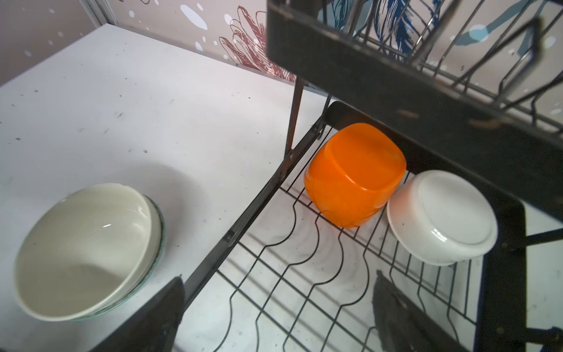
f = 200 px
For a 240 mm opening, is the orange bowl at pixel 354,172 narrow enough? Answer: yes
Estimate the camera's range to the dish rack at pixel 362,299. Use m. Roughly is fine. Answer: about 0.24 m
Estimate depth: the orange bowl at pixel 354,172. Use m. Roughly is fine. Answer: about 0.21 m
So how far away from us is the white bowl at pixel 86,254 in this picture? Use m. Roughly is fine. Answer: about 0.22 m
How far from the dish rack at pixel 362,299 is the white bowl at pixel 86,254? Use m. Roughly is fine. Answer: about 0.32 m
